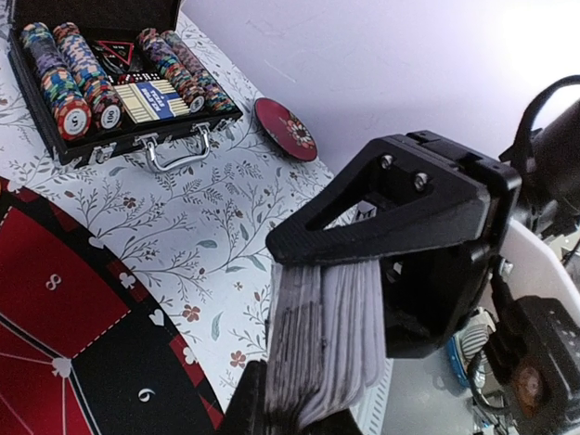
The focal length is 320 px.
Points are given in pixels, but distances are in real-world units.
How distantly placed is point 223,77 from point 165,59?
0.606ft

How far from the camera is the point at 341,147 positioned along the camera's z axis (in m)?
0.696

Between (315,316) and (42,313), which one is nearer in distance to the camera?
(315,316)

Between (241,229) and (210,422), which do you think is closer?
(210,422)

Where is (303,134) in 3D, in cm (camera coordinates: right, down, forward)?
(2.9, -16.9, 63.4)

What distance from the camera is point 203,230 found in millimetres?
333

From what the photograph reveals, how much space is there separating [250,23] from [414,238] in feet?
2.336

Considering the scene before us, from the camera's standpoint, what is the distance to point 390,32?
1.806 feet

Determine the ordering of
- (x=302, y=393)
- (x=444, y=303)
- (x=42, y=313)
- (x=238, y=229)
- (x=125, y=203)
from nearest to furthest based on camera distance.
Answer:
(x=302, y=393) < (x=444, y=303) < (x=42, y=313) < (x=125, y=203) < (x=238, y=229)

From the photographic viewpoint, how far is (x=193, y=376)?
0.769 feet

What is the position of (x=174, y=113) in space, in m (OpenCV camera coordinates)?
(-0.141, -0.126, 0.354)

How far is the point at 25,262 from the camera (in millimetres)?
179

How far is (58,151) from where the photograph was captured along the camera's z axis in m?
0.221

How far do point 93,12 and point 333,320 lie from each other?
46.6 centimetres

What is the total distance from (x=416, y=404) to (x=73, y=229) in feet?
1.747

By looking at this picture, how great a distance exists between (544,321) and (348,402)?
3.29 inches

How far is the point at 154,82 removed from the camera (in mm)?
357

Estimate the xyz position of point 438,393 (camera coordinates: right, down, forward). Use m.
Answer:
(0.286, 0.340, 0.499)

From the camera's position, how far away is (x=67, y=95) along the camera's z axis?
23.2 centimetres

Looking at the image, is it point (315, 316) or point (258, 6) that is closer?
point (315, 316)

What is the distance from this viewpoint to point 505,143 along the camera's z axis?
0.560 meters

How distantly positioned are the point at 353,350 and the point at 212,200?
311 millimetres

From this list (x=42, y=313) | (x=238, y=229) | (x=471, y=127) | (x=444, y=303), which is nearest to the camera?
(x=444, y=303)
